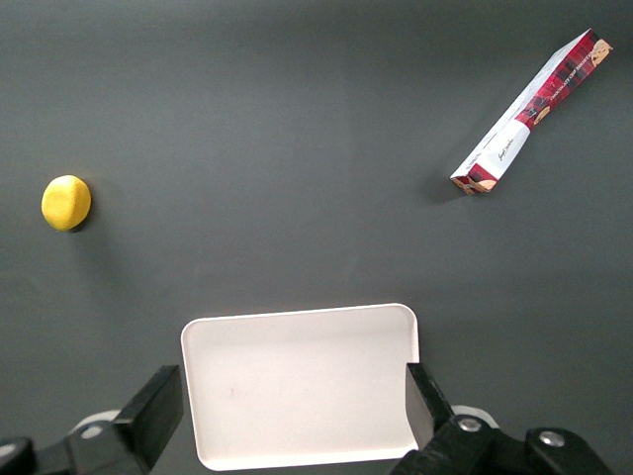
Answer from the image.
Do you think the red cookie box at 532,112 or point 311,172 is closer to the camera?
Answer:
the red cookie box at 532,112
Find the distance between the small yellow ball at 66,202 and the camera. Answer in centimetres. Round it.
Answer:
around 56 centimetres
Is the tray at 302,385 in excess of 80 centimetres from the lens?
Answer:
no
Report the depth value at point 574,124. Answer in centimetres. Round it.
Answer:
around 57 centimetres
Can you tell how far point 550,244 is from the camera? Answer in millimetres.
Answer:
around 588 millimetres
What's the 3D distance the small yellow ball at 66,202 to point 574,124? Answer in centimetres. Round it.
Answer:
around 77 centimetres
